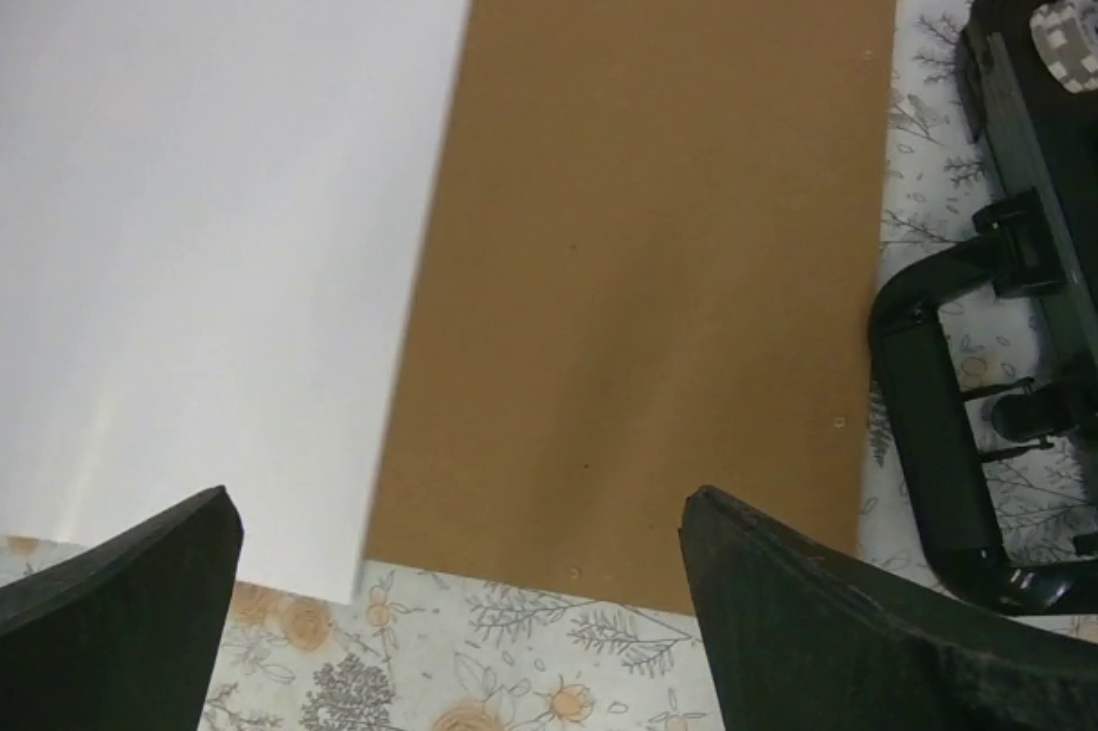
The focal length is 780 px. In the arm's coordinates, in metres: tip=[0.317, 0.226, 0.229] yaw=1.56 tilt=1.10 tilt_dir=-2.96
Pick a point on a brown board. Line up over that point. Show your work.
Brown board: pixel (636, 362)
Going straight down, the gripper lands at: (643, 535)
Gap right in the picture ≈ 0.000 m
Gap up in the picture ≈ 0.080 m
Picture right, in the arm's axes = (cos(yaw), sin(yaw)) = (cos(1.56), sin(1.56)) = (0.011, 1.000)
Picture up, in the arm's axes = (-sin(yaw), cos(yaw)) = (-1.000, 0.011)
Move = gap right × picture right + gap up × picture up = 0.000 × (0.011, 1.000) + 0.080 × (-1.000, 0.011) = (-0.080, 0.001) m
New position = tip + move = (0.317, 0.226) + (-0.080, 0.001) = (0.237, 0.227) m
Distance to move = √((-0.080)² + 0.001²) = 0.080 m
Lined up before the move (within 0.02 m)? 0.080 ≥ 0.02, so no
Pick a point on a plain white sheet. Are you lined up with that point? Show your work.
Plain white sheet: pixel (101, 332)
Going straight down, the gripper lands at: (643, 535)
Gap right in the picture ≈ -0.296 m
Gap up in the picture ≈ 0.120 m
Picture right, in the arm's axes = (cos(yaw), sin(yaw)) = (cos(1.56), sin(1.56)) = (0.011, 1.000)
Picture up, in the arm's axes = (-sin(yaw), cos(yaw)) = (-1.000, 0.011)
Move = gap right × picture right + gap up × picture up = -0.296 × (0.011, 1.000) + 0.120 × (-1.000, 0.011) = (-0.123, -0.295) m
New position = tip + move = (0.317, 0.226) + (-0.123, -0.295) = (0.194, -0.069) m
Distance to move = √((-0.123)² + (-0.295)²) = 0.320 m
Lined up (within 0.02 m)? 0.320 ≥ 0.02, so no
